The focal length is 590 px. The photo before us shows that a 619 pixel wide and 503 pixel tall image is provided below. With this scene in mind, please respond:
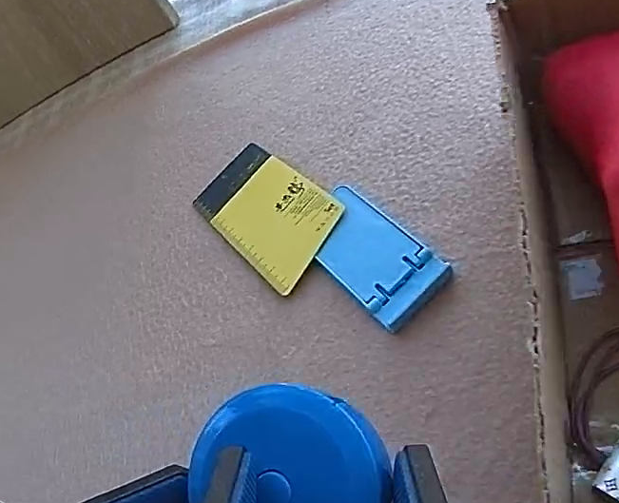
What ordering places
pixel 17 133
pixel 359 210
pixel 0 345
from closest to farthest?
1. pixel 359 210
2. pixel 0 345
3. pixel 17 133

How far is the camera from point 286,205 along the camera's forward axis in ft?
0.956

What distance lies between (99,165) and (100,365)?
0.530ft

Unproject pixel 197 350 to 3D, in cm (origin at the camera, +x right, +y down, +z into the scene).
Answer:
(-5.5, 4.7, 27.9)

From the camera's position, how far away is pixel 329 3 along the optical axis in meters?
0.372

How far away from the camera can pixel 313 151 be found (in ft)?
1.013

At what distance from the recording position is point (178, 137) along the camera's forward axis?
1.220ft

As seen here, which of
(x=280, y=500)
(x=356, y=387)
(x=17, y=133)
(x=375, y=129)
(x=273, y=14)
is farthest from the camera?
(x=17, y=133)

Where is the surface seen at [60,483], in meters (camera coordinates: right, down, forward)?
(-0.136, 0.123, 0.280)

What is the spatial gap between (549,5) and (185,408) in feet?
0.787

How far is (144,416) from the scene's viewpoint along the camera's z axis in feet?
0.902

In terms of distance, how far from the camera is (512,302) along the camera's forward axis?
0.221 m

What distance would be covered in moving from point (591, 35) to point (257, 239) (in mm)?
184

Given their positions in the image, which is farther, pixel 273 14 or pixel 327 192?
pixel 273 14

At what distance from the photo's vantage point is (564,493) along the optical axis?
0.147 m

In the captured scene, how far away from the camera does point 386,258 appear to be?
25.1cm

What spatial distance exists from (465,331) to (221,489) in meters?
0.147

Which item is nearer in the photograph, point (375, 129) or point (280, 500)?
point (280, 500)

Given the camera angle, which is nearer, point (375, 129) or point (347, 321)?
point (347, 321)

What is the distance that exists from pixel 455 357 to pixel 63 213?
301 mm

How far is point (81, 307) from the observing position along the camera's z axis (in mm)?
337

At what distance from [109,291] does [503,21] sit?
254mm

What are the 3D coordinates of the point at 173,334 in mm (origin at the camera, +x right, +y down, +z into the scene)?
(-69, 41, 291)
